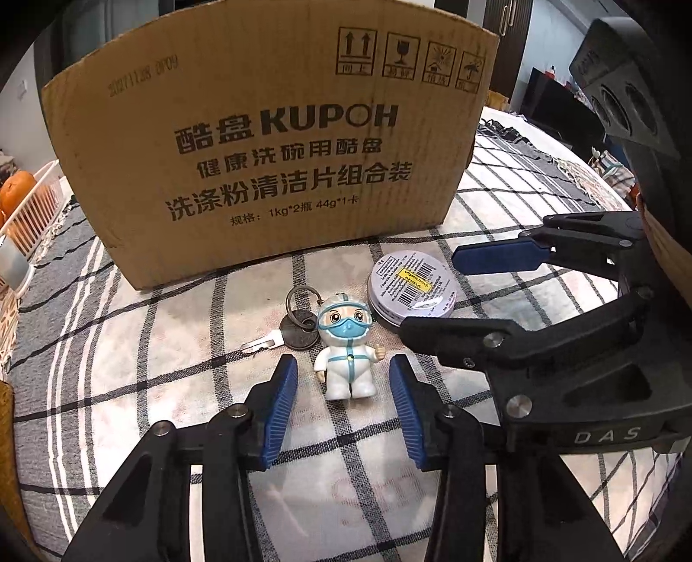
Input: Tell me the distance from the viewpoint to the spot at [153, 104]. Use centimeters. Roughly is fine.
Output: 6 centimeters
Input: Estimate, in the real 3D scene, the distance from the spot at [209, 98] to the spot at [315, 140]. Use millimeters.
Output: 53 millimeters
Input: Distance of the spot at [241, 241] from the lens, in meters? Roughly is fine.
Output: 0.14 meters
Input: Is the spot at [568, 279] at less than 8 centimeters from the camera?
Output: no
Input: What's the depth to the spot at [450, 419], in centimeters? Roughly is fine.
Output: 7 centimeters
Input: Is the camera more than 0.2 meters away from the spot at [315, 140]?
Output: no
